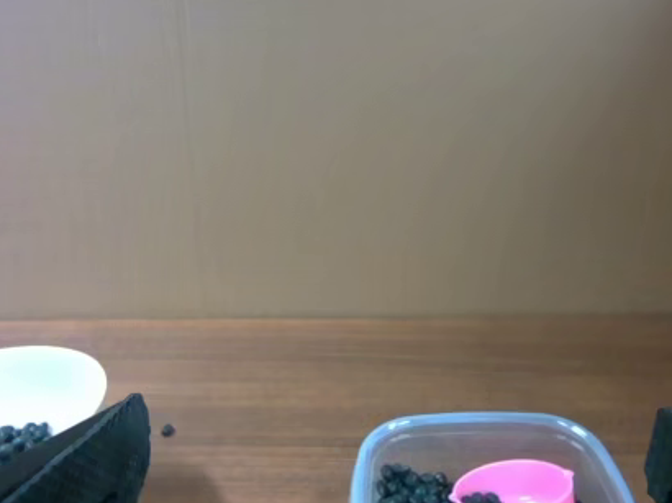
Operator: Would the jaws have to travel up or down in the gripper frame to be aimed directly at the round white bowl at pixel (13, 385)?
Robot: down
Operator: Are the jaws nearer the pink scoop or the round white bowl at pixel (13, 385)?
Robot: pink scoop
